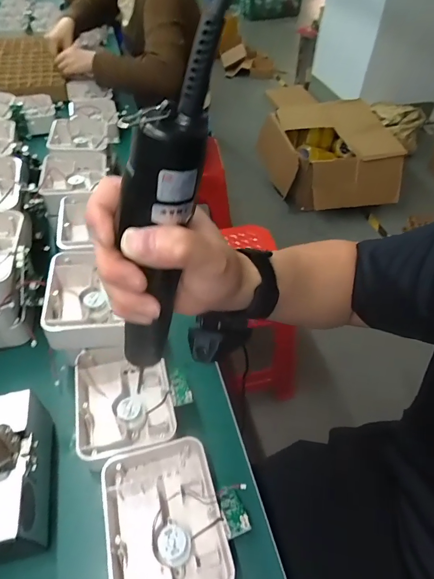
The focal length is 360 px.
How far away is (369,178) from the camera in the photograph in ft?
5.333

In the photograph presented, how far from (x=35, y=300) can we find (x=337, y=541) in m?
0.562

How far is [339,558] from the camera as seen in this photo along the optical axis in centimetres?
53.9

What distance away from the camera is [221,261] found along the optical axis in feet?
0.728

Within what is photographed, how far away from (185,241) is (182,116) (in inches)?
2.39

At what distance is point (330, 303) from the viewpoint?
1.274 feet

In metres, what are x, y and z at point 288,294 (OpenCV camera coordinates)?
(0.076, 0.006, 0.383)

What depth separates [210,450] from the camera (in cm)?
39.4

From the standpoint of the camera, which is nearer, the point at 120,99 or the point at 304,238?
the point at 120,99

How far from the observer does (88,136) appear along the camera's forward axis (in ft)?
2.346

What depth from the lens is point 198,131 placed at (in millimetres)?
177

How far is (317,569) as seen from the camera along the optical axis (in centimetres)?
53.4

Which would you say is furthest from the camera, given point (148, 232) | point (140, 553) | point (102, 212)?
point (140, 553)

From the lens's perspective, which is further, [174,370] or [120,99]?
[120,99]

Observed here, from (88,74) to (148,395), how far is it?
0.833 meters

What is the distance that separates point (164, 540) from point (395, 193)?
1.723m

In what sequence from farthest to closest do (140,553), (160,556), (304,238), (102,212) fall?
(304,238), (140,553), (160,556), (102,212)

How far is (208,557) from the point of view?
33.2cm

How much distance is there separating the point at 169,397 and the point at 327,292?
204mm

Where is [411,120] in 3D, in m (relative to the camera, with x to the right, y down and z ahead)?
(1.028, -0.893, 1.920)

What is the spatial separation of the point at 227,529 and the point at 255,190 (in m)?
1.602

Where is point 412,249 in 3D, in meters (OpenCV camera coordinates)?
(0.176, -0.036, 0.328)

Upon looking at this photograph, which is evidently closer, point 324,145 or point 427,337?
point 427,337
